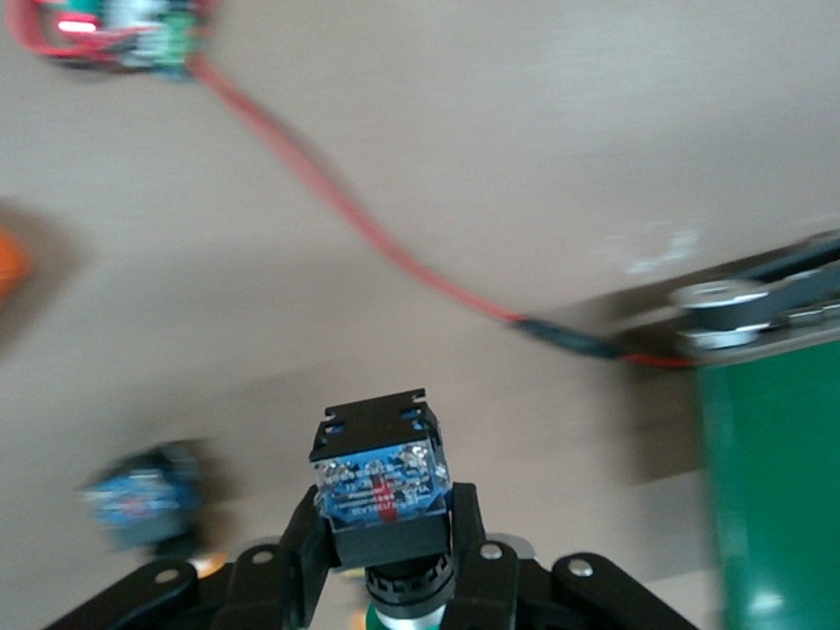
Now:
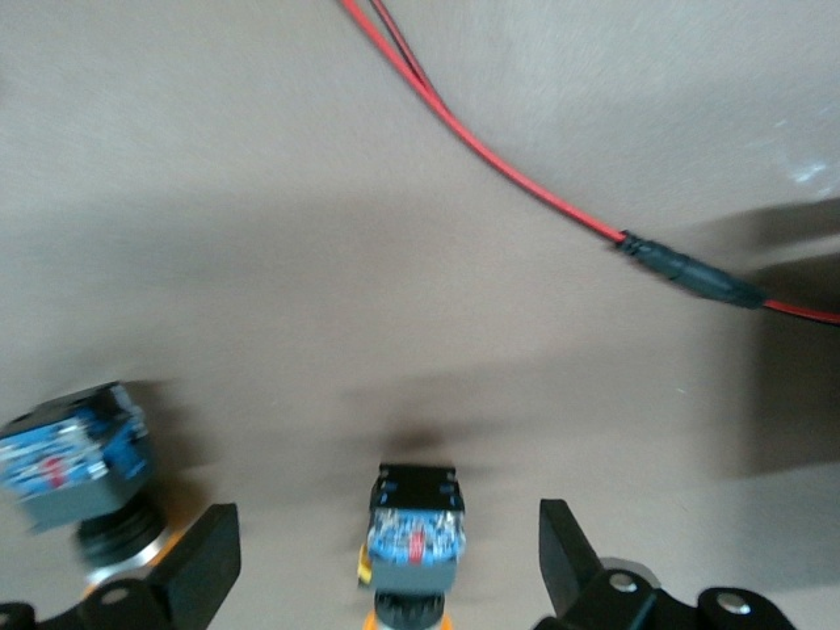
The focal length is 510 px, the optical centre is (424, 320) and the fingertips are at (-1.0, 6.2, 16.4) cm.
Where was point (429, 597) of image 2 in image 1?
[428, 561]
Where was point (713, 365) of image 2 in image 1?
[598, 402]
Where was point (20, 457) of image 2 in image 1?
[104, 497]
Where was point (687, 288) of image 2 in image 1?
[569, 349]
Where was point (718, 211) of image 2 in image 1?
[582, 296]
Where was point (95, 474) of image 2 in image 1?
[160, 507]
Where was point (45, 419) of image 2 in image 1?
[122, 469]
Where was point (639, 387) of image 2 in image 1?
[548, 421]
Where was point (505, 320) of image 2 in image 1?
[442, 377]
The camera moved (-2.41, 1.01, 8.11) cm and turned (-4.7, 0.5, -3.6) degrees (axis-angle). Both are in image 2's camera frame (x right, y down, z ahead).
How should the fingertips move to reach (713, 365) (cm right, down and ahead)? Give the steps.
In image 1: (598, 402)
Lens distortion: small
Without the rotation = (598, 402) rotated by (4.7, -0.5, 3.6) degrees = (587, 370)
Disparity in x = 587 - 713 = -126 px
Pixels from centre = 587 - 424 = 163 px
Depth = (focal length * move right - pixels from centre * move ahead) / disparity = (510 * (-2.41) - 163 * 8.11) / (-126) = (-1229.1 - 1321.93) / (-126) = -2551.03 / (-126) = 20.2 cm
Right of the camera ≈ 11.6 cm
Down from the camera ≈ 1.8 cm
Offset = (right, down, depth) - fingertips = (11.6, 1.8, 20.2) - (-1.0, 6.2, 16.4) = (12.6, -4.4, 3.8) cm
Is that point where the fingertips would close? no
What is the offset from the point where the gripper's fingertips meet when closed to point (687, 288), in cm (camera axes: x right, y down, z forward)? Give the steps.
In image 1: (569, 349)
Lens distortion: small
Without the rotation = (569, 349) rotated by (4.7, -0.5, 3.6) degrees = (563, 316)
Disparity in x = 563 - 687 = -124 px
Pixels from centre = 563 - 424 = 139 px
Depth = (focal length * move right - pixels from centre * move ahead) / disparity = (510 * (-2.41) - 139 * 8.11) / (-124) = (-1229.1 - 1127.29) / (-124) = -2356.39 / (-124) = 19.0 cm
Right of the camera = (x - centre x) * depth / focal length = (687 - 424) * 19.0 / 510 = 9.8 cm
Down from the camera = (y - centre y) * depth / focal length = (288 - 320) * 19.0 / 510 = -1.2 cm
Offset = (right, down, depth) - fingertips = (9.8, -1.2, 19.0) - (-1.0, 6.2, 16.4) = (10.8, -7.4, 2.6) cm
Is that point where the fingertips would close? no
